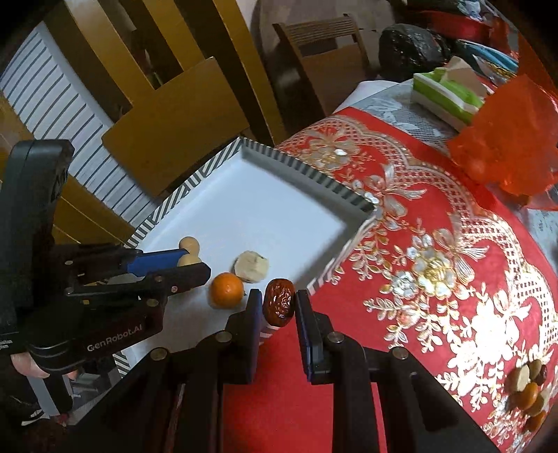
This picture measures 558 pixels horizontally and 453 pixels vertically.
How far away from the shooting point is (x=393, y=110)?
11.77 inches

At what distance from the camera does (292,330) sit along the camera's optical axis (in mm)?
185

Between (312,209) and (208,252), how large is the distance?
0.133 m

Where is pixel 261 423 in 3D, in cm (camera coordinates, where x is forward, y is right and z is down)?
(14.6, -1.3, 17.3)

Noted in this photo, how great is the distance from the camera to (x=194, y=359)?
6.3 centimetres

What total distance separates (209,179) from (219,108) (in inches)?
15.07

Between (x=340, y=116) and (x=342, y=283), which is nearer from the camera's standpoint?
(x=342, y=283)

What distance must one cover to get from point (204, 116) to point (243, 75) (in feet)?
0.652

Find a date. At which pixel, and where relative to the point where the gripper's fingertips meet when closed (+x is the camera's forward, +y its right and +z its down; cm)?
[279,302], offset (-1.5, 0.1, -0.2)

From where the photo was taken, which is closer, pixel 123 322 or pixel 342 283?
pixel 123 322

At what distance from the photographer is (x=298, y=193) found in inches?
10.00

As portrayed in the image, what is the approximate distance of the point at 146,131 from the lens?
18.08 inches

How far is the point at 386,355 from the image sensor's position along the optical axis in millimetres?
68

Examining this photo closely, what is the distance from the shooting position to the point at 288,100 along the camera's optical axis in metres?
0.706

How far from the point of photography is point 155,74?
0.437m

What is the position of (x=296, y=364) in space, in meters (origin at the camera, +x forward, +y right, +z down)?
(0.169, 0.019, 0.112)

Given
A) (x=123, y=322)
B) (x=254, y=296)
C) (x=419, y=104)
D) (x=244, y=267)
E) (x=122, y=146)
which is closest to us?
(x=123, y=322)

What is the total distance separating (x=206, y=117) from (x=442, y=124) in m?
0.590
